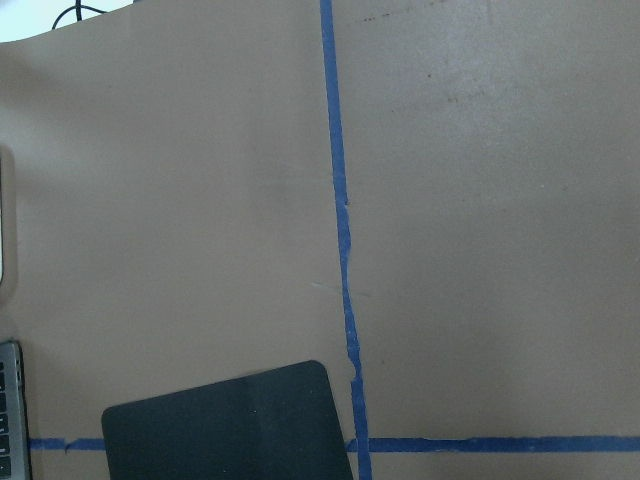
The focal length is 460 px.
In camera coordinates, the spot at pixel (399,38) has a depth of 36 centimeters.
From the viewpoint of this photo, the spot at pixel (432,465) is 32 centimeters away.
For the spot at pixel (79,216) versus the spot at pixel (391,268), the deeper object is the spot at pixel (79,216).
